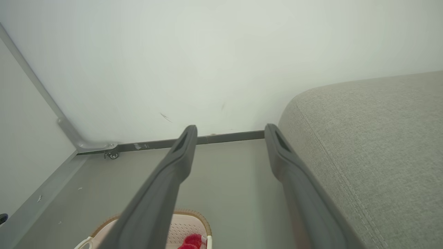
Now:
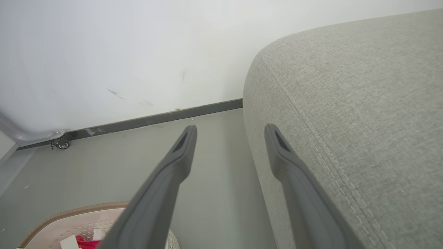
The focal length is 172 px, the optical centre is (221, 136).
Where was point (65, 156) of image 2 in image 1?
[114, 165]
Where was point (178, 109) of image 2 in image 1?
[213, 134]
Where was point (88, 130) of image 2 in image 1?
[136, 144]
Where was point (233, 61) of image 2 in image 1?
[266, 98]
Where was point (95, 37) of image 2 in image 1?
[159, 74]
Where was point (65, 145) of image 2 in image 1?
[115, 155]
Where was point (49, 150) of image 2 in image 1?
[101, 159]
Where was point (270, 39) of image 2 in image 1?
[300, 83]
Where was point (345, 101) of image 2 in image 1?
[360, 148]
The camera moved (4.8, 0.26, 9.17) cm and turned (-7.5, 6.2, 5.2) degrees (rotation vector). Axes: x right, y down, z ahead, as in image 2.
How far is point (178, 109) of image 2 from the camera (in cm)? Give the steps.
Match in image 1: (213, 134)
Lens distortion: small
With the camera's turn undone = (213, 134) rotated by (7.5, -6.2, -5.2) degrees = (193, 113)
Disparity in x = 193 − 178 = 15 px
Pixels from centre = 193 − 221 = -28 px
Depth = (focal length × move right − pixels from centre × move ahead) ÷ disparity = (172 × 4.8 − (-28) × 9.17) ÷ 15 = (825.6 − (-256.76)) ÷ 15 = 1082.36 ÷ 15 = 72.2 cm
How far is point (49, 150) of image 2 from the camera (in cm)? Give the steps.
Match in image 1: (101, 159)
Lens distortion: too large to triangulate
Depth by eye ≈ 73.0 cm
